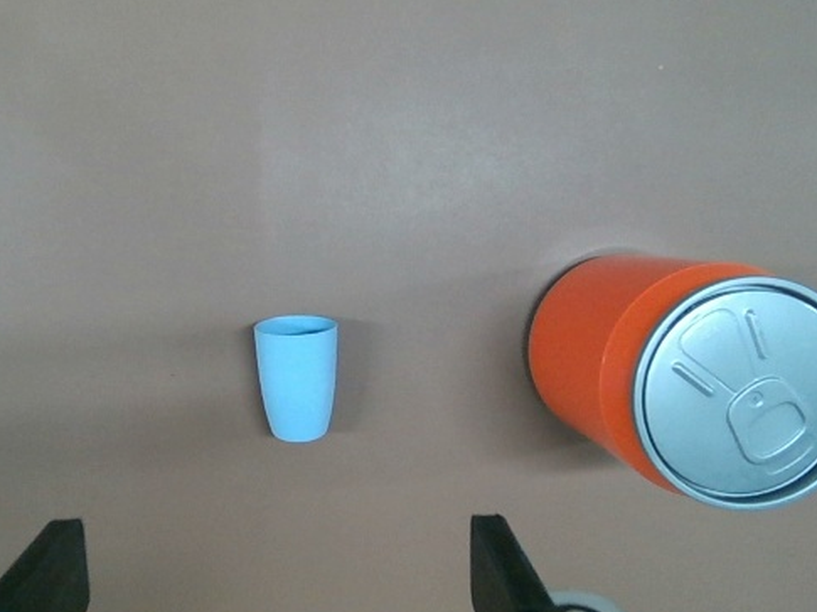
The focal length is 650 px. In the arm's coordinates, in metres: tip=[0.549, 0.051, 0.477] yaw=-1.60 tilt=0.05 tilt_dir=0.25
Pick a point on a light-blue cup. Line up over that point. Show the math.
Light-blue cup: pixel (293, 344)
Where the gripper would land: (313, 314)
Error right in the picture ≈ -0.016 m
Error up in the picture ≈ -0.020 m
Picture right, in the arm's axes = (cos(yaw), sin(yaw)) = (cos(-1.60), sin(-1.60)) = (-0.029, -1.000)
Picture up, in the arm's axes = (-sin(yaw), cos(yaw)) = (1.000, -0.029)
Move = error right * picture right + error up * picture up = -0.016 * (-0.029, -1.000) + (-0.020) * (1.000, -0.029) = (-0.020, 0.017) m
Target = tip + move = (0.549, 0.051) + (-0.020, 0.017) = (0.529, 0.068) m
Distance to move = sqrt((-0.020)^2 + 0.017^2) = 0.026 m
Lined up to begin with (within 0.02 m)? 0.026 >= 0.02, so no
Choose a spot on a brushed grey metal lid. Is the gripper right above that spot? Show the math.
Brushed grey metal lid: pixel (743, 395)
Where the gripper would land: (313, 314)
Error right in the picture ≈ 0.305 m
Error up in the picture ≈ -0.040 m
Picture right, in the arm's axes = (cos(yaw), sin(yaw)) = (cos(-1.60), sin(-1.60)) = (-0.029, -1.000)
Picture up, in the arm's axes = (-sin(yaw), cos(yaw)) = (1.000, -0.029)
Move = error right * picture right + error up * picture up = 0.305 * (-0.029, -1.000) + (-0.040) * (1.000, -0.029) = (-0.049, -0.304) m
Target = tip + move = (0.549, 0.051) + (-0.049, -0.304) = (0.500, -0.253) m
Distance to move = sqrt((-0.049)^2 + (-0.304)^2) = 0.308 m
Lined up (within 0.02 m)? 0.308 >= 0.02, so no
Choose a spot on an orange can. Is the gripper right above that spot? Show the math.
Orange can: pixel (706, 370)
Where the gripper would land: (313, 314)
Error right in the picture ≈ 0.278 m
Error up in the picture ≈ -0.022 m
Picture right, in the arm's axes = (cos(yaw), sin(yaw)) = (cos(-1.60), sin(-1.60)) = (-0.029, -1.000)
Picture up, in the arm's axes = (-sin(yaw), cos(yaw)) = (1.000, -0.029)
Move = error right * picture right + error up * picture up = 0.278 * (-0.029, -1.000) + (-0.022) * (1.000, -0.029) = (-0.030, -0.277) m
Target = tip + move = (0.549, 0.051) + (-0.030, -0.277) = (0.519, -0.226) m
Distance to move = sqrt((-0.030)^2 + (-0.277)^2) = 0.279 m
Lined up (within 0.02 m)? 0.279 >= 0.02, so no
